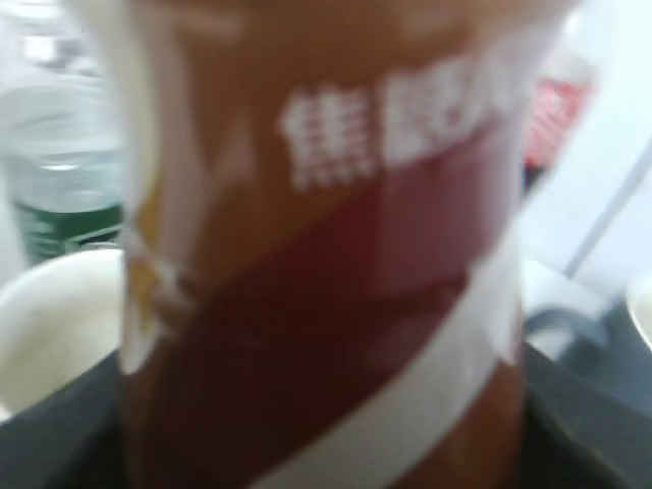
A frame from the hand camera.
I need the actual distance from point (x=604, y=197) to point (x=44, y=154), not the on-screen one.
Roughly 333 mm.

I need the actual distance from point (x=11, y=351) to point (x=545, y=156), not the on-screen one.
Roughly 247 mm.

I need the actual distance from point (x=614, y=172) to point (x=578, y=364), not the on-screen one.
Roughly 146 mm.

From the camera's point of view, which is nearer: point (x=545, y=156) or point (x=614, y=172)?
It looks like point (x=545, y=156) is nearer.

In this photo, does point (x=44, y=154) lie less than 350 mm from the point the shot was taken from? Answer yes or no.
yes

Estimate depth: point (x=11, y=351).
Point (x=11, y=351) sits about 168 mm away.

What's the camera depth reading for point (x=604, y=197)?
Estimated at 343 mm.

